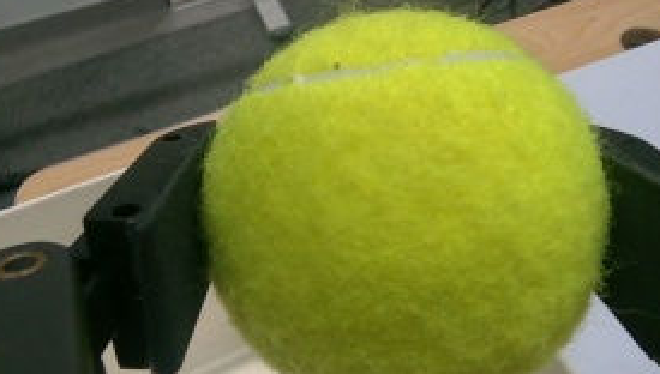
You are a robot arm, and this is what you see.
The ball at pixel <404, 209> lies at roughly 71 millimetres from the camera.
The camera is separated from the point at <282, 324> by 80 millimetres.
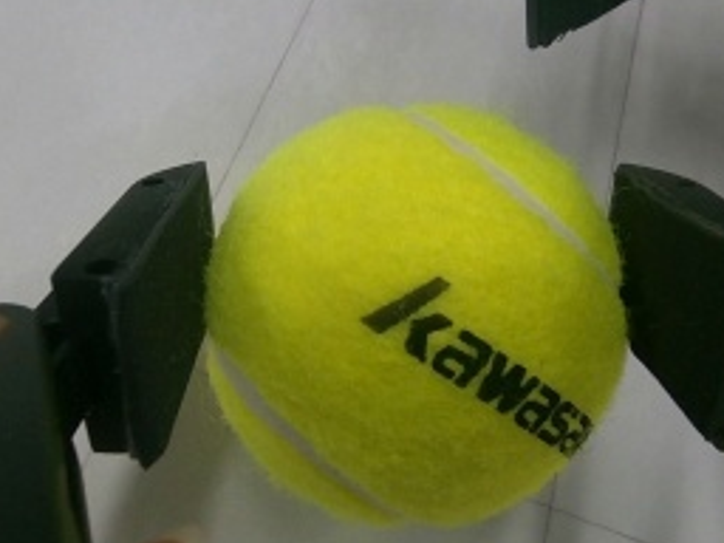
The yellow tennis ball at pixel <414, 332> lies at roughly 72 millimetres from the camera.
The camera is separated from the point at <400, 380> by 77 millimetres.
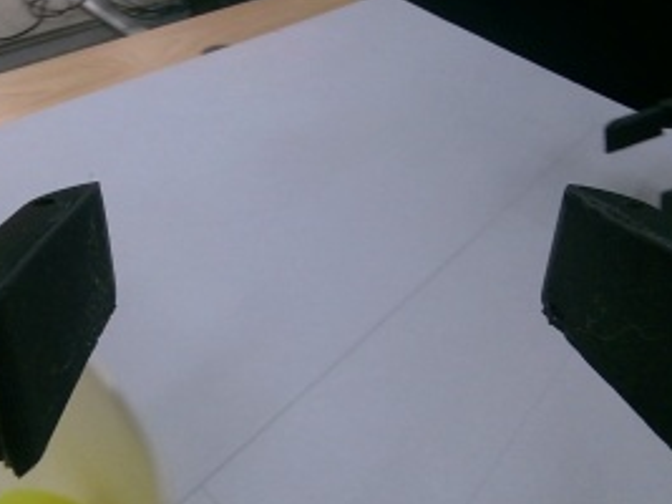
The point at <255, 230> lies at roughly 352 millimetres from the camera.
The camera is separated from the point at <489, 190> by 435 millimetres.
